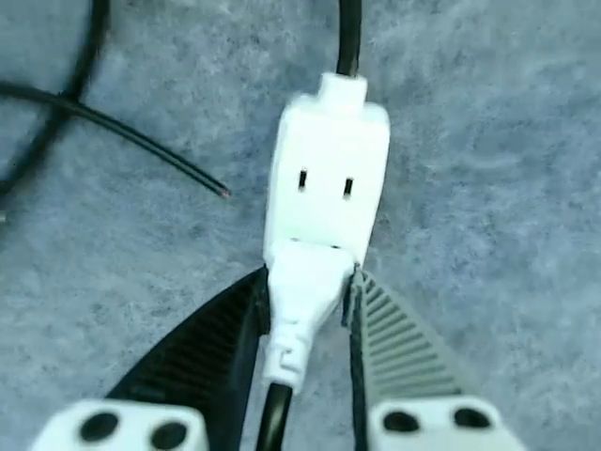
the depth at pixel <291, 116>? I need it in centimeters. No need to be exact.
12 cm

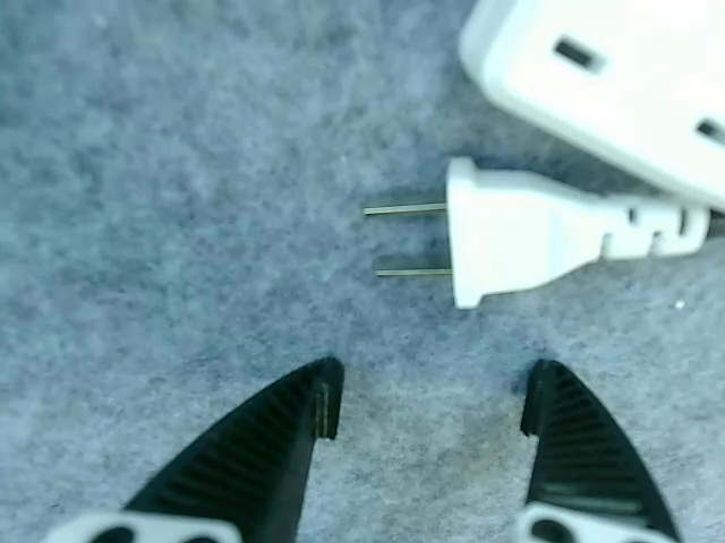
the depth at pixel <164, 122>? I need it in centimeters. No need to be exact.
9 cm

